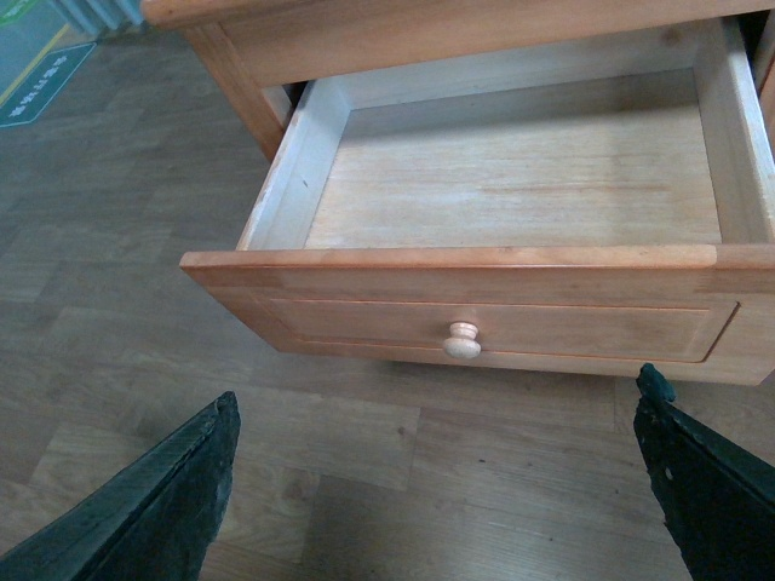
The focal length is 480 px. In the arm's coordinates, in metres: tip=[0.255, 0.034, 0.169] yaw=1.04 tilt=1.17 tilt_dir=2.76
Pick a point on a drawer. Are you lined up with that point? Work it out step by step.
Drawer: at (566, 199)
Spot straight below the gripper: below the image
Gap right in the image ≈ 0.073 m
Gap up in the image ≈ 0.256 m
Image right, in the arm's axes = (cos(yaw), sin(yaw)) = (cos(1.04), sin(1.04)) = (0.506, 0.862)
Image up, in the arm's axes = (-sin(yaw), cos(yaw)) = (-0.862, 0.506)
Move = gap right × image right + gap up × image up = 0.073 × (0.506, 0.862) + 0.256 × (-0.862, 0.506) = (-0.184, 0.192) m
New position = tip + move = (0.255, 0.034) + (-0.184, 0.192) = (0.071, 0.226) m
Length of the move = √((-0.184)² + 0.192²) = 0.266 m
Lined up (within 0.02 m)? 0.266 ≥ 0.02, so no
